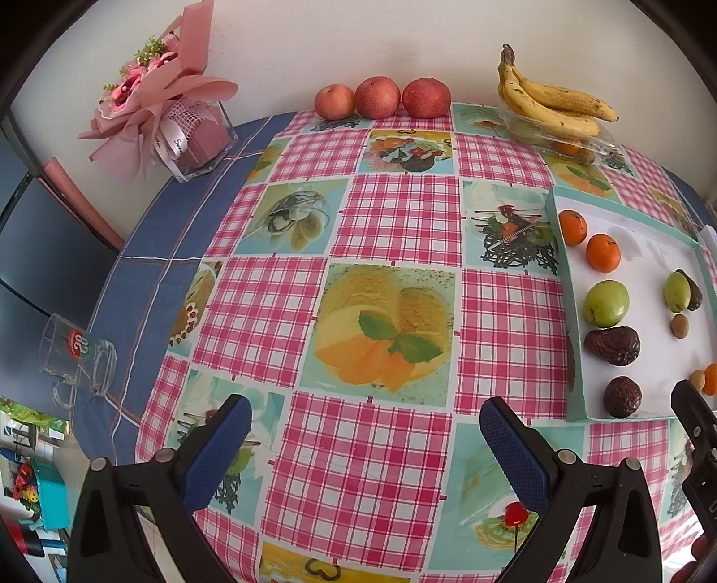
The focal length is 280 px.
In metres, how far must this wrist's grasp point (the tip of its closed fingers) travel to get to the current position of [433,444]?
0.086

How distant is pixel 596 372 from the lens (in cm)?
16.4

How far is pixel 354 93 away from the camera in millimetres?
351

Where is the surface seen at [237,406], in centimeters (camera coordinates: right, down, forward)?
(-4.5, 3.2, 8.8)

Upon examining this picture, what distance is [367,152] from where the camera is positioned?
311 mm

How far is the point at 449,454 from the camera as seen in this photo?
0.168 metres

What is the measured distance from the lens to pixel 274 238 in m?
0.281

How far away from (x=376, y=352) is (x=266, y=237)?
0.181m

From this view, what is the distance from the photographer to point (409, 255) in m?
0.241

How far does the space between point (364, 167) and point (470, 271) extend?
0.183 meters

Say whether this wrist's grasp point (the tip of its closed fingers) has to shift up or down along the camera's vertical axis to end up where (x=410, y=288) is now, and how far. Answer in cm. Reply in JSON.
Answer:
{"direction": "up", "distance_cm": 5.8}

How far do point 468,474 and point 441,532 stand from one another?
0.155 feet

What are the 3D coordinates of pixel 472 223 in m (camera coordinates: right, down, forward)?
(0.108, -0.091, 0.246)

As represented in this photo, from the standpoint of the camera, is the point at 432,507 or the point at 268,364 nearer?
the point at 432,507

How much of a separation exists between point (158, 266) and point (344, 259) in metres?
0.285

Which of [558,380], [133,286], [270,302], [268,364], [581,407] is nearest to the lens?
[581,407]

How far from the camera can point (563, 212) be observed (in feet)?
0.654

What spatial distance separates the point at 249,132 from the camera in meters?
0.435

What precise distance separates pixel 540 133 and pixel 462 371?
33.0cm

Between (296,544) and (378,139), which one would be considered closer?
(296,544)

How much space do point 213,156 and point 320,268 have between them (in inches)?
14.46

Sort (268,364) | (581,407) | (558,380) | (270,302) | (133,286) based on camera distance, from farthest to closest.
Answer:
(133,286)
(270,302)
(268,364)
(558,380)
(581,407)

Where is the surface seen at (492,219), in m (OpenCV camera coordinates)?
(0.131, -0.097, 0.244)

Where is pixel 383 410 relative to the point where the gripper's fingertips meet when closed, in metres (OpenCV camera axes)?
(0.015, 0.033, 0.060)

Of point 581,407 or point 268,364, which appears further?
point 268,364

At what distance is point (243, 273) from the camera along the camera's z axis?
0.268 m

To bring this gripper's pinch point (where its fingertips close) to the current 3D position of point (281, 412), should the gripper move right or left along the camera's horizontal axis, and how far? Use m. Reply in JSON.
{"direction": "left", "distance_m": 0.064}
